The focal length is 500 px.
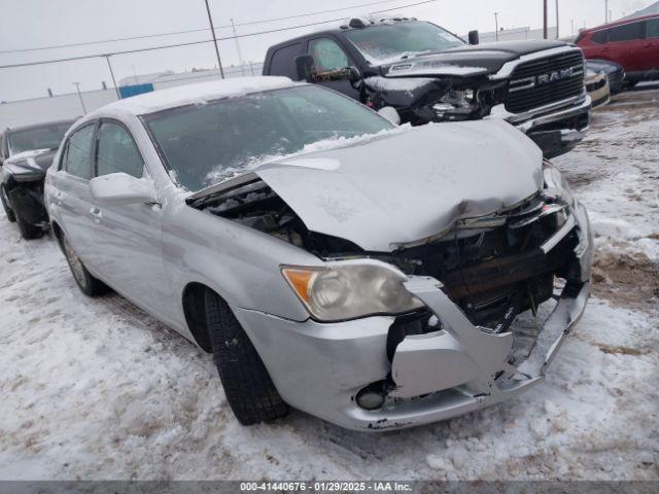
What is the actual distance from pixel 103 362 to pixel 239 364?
1.52 metres

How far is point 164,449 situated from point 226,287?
0.90m

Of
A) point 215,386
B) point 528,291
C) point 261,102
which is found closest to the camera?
point 528,291

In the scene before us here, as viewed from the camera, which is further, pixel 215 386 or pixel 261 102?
pixel 261 102

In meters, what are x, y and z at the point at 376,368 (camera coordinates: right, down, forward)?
(0.18, 0.46, 1.87)

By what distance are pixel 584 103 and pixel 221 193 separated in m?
4.89

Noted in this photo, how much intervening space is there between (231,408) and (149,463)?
435 millimetres

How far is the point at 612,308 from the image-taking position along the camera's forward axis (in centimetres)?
299

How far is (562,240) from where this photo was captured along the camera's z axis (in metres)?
2.30

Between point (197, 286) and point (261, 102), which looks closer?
point (197, 286)

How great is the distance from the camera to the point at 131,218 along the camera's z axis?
115 inches

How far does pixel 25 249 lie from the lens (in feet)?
22.6

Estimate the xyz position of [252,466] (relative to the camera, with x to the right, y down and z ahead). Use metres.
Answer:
(-0.34, 0.97, 2.21)

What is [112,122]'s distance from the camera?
131 inches

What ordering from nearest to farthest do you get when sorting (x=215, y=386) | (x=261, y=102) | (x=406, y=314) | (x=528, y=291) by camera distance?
(x=406, y=314), (x=528, y=291), (x=215, y=386), (x=261, y=102)

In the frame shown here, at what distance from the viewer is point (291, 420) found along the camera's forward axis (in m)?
2.45

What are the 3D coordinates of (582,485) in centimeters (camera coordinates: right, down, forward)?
(94, 89, 187)

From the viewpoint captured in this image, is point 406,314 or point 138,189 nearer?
point 406,314

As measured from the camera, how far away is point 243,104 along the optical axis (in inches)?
129

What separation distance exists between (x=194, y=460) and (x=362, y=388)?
3.11ft

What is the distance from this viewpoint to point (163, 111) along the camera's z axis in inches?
122

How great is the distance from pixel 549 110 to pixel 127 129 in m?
4.27

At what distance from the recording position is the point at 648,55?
10961mm
